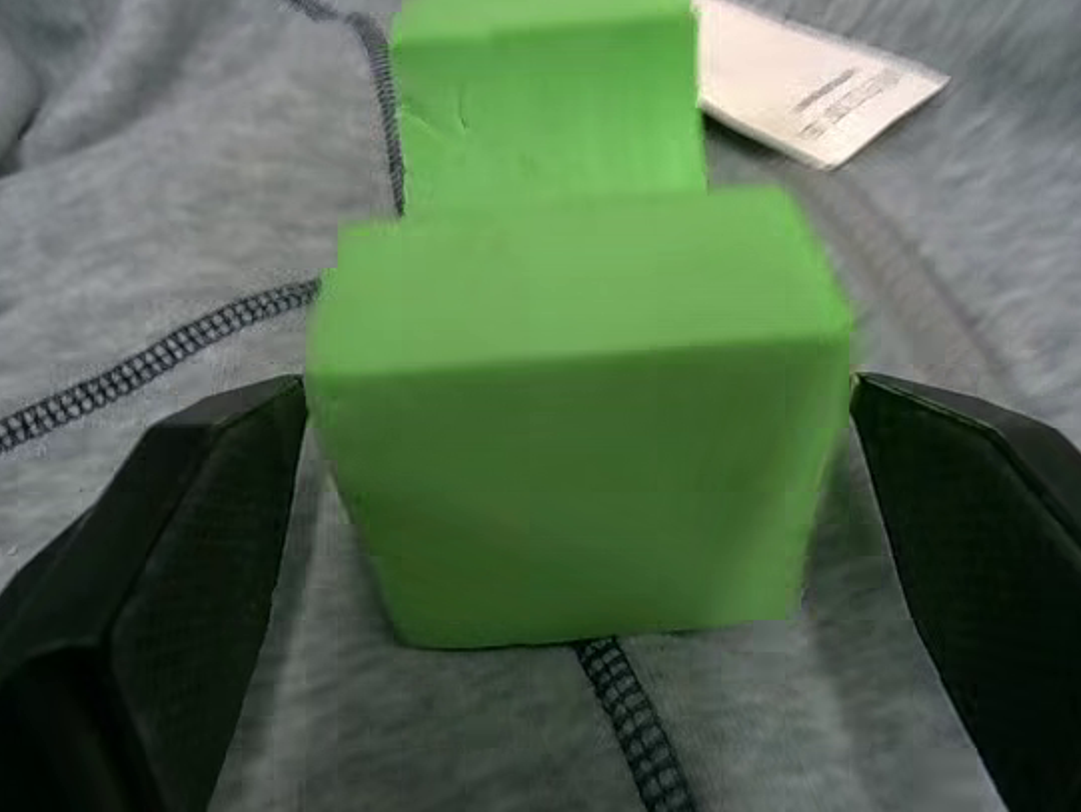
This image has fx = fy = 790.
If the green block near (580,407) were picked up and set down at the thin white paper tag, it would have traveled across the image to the right.
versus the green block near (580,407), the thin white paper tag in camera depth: farther
